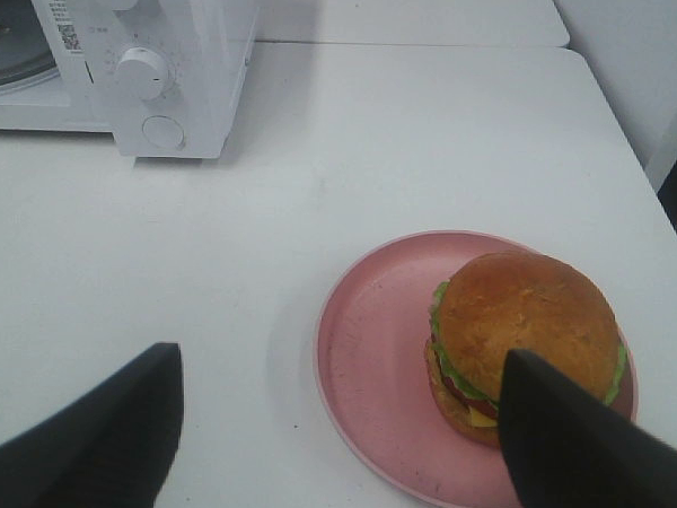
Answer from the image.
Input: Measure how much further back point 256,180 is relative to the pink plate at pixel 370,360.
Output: It's 0.135 m farther away.
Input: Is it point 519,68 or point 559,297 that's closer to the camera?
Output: Point 559,297.
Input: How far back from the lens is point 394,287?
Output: 0.429 m or so.
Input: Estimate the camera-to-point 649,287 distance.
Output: 0.441 m, roughly.
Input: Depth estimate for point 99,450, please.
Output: Estimated at 0.080 m.
